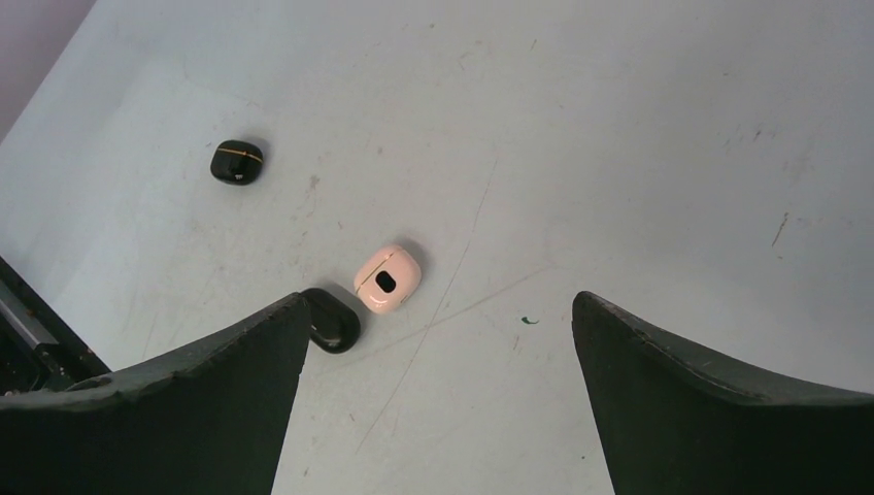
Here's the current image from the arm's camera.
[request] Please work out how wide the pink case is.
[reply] 0.052 m
